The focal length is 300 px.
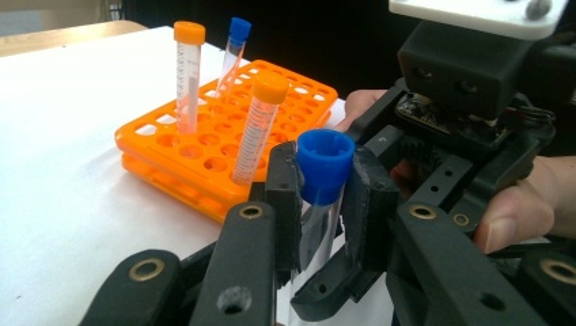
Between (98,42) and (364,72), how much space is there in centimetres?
77.9

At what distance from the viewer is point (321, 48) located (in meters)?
1.021

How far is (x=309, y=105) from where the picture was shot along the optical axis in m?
0.341

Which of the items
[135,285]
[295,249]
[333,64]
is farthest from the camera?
[333,64]

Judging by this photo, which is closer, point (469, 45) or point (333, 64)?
point (469, 45)

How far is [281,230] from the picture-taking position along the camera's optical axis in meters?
0.080

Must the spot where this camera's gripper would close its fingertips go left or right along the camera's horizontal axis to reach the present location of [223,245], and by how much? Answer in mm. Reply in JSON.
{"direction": "left", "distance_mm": 23}

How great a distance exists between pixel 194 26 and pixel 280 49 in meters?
0.967

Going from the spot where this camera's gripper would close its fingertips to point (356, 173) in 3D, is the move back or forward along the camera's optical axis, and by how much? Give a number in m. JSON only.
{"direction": "back", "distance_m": 0.026}

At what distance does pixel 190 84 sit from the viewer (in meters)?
0.221

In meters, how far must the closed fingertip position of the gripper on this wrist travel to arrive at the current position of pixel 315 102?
0.239

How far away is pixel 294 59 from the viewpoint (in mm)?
1097

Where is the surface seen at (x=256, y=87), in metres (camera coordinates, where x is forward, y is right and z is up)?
(0.167, -0.018, 0.043)

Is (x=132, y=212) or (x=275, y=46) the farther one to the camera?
(x=275, y=46)

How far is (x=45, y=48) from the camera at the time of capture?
1.396 ft

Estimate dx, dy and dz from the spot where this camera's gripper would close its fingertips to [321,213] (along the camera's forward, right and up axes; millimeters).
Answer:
(-15, 1, -15)

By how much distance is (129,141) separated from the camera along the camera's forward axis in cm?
22.1

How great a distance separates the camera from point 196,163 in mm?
218

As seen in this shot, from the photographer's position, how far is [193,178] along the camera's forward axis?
0.210m

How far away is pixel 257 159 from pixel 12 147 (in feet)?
0.727

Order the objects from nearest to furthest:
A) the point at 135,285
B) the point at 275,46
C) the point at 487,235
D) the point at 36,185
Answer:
the point at 135,285 < the point at 487,235 < the point at 36,185 < the point at 275,46

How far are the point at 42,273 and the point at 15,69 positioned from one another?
0.924ft

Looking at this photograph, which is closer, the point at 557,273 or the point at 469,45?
the point at 557,273

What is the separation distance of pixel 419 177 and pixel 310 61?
3.206 feet

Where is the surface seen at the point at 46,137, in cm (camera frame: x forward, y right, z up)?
(26.8, -22.1, 2.3)

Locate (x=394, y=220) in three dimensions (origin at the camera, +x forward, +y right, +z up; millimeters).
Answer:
(77, 28, -15)

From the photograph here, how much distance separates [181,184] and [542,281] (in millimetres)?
221
